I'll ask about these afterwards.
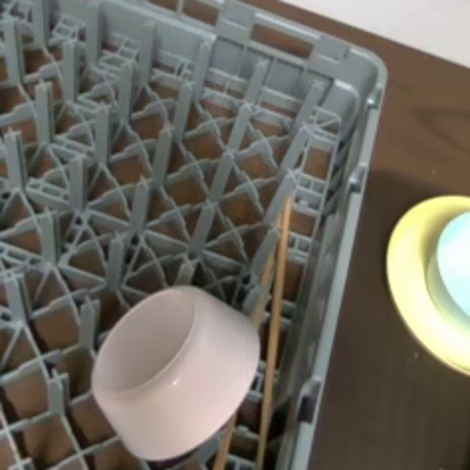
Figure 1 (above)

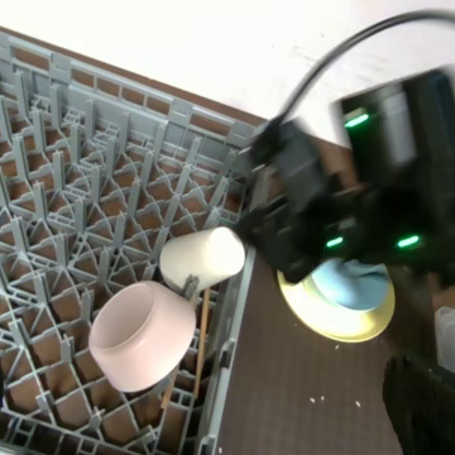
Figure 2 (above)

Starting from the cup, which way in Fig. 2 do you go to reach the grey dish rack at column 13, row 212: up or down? Up
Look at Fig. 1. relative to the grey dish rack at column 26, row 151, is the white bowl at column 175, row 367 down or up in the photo Down
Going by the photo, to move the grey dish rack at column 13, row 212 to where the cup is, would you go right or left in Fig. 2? Right
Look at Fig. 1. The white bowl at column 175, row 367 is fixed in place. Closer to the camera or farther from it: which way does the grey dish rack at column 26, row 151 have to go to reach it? Closer
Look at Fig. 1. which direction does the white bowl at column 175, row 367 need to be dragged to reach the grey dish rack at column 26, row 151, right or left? Left
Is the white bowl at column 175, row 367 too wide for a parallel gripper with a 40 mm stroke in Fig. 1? Yes
